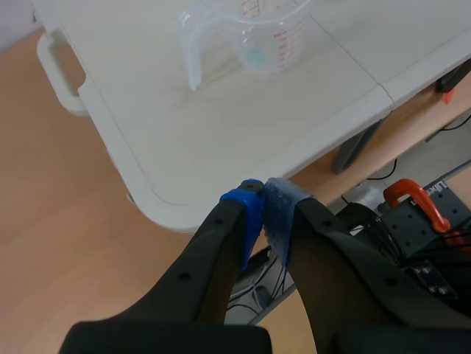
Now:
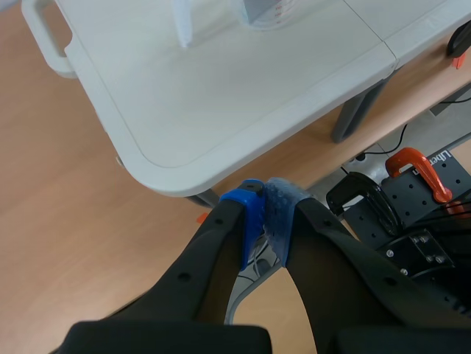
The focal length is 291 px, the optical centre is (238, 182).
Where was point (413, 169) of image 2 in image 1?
[411, 200]
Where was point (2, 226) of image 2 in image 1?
[1, 257]
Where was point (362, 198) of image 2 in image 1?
[363, 228]
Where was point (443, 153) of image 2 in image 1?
[439, 183]
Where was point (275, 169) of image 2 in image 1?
hidden
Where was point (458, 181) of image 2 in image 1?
[455, 211]
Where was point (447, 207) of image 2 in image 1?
[447, 238]
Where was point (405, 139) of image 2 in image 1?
[398, 166]
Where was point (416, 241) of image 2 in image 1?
[418, 271]
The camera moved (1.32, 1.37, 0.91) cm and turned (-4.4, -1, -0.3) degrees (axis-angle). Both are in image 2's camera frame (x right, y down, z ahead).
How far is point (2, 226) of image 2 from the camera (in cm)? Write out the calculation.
Match in image 1: (1, 257)
Lens distortion: small
Corrected for the turn = (1, 257) rotated by (4.4, 1, 0.3) degrees = (13, 232)
Parallax in x = 13 − 2 = 11 px
Pixels from centre = 13 − 238 = -225 px
Depth = (focal length × move right − pixels from centre × move ahead) / parallax = (291 × 1.32 − (-225) × 0.91) / 11 = (384.12 − (-204.75)) / 11 = 588.87 / 11 = 53.5 cm
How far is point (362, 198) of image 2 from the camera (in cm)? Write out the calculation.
Match in image 1: (363, 228)
Lens distortion: small
Corrected for the turn = (363, 228) rotated by (4.4, 1, 0.3) degrees = (368, 206)
Parallax in y = 206 − 198 = 8 px, too small to triangulate
Depth ≈ 45.3 cm
